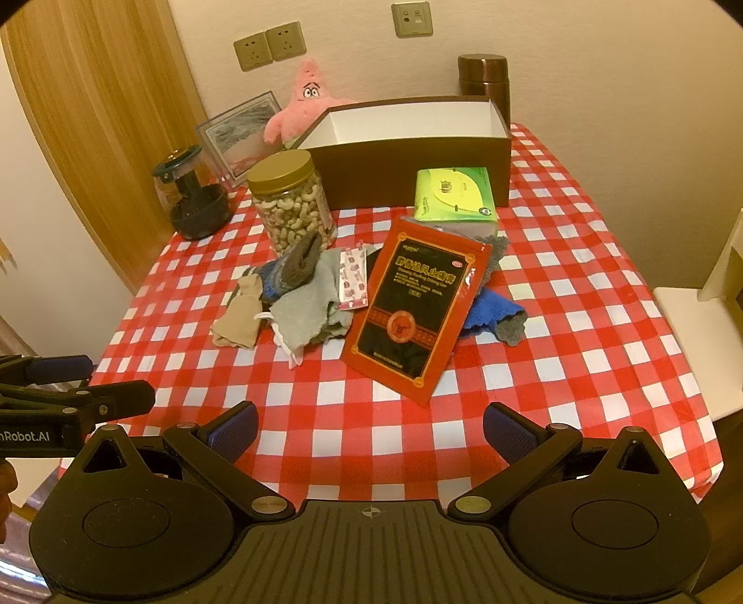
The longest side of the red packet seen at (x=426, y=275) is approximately 0.159 meters.
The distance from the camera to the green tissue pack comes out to 0.386 meters.
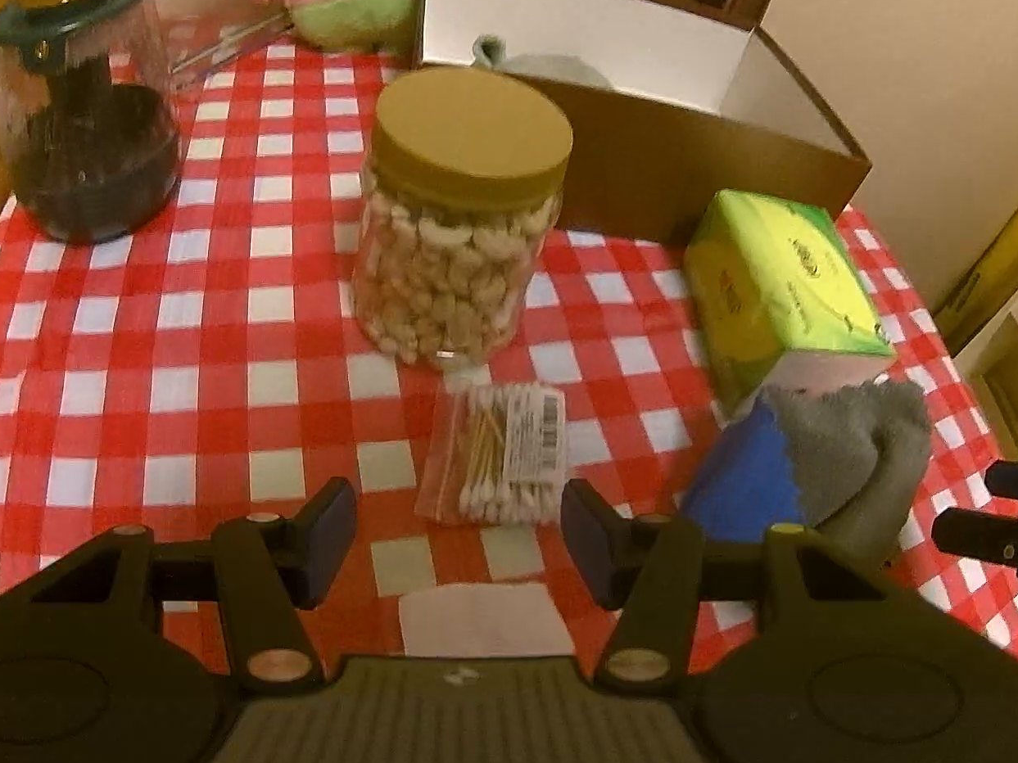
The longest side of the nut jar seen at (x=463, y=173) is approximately 0.160 meters.
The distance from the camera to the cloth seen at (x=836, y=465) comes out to 0.262 meters.
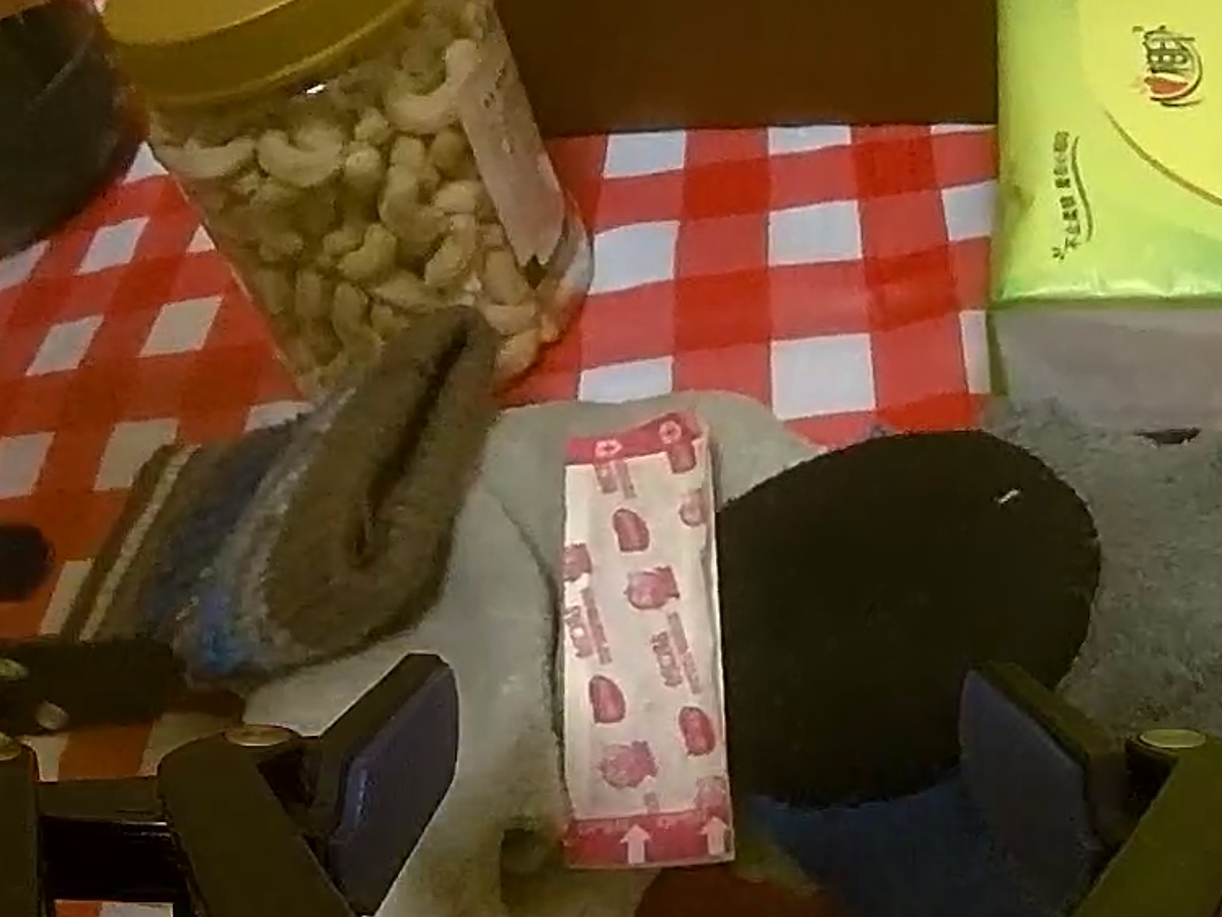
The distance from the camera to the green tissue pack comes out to 0.219 meters.
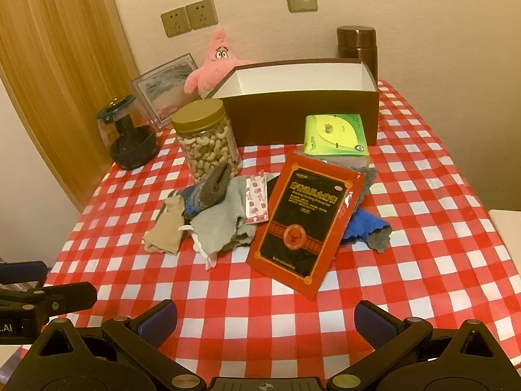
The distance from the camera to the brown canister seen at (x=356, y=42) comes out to 0.564 meters.
